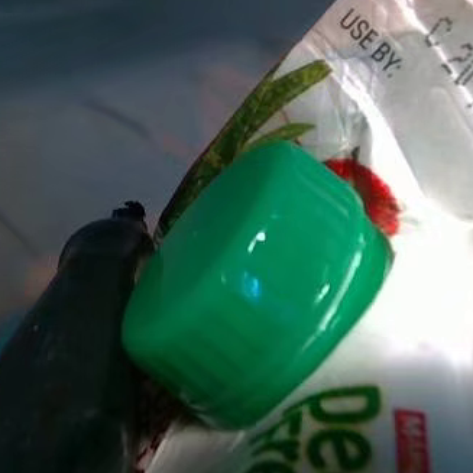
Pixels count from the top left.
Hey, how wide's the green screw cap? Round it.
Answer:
3 cm
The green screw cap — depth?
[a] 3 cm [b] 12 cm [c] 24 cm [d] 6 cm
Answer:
d
